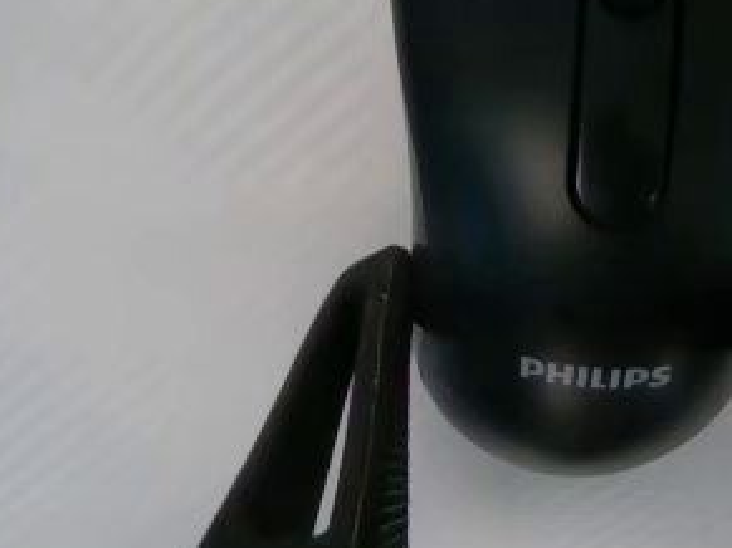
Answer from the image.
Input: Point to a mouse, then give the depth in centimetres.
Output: x=625, y=114, 9.3 cm
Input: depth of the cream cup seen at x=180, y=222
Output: can't see any cream cup
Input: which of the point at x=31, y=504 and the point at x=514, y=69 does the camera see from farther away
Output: the point at x=31, y=504
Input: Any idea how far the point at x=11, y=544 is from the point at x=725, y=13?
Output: 19.4 cm
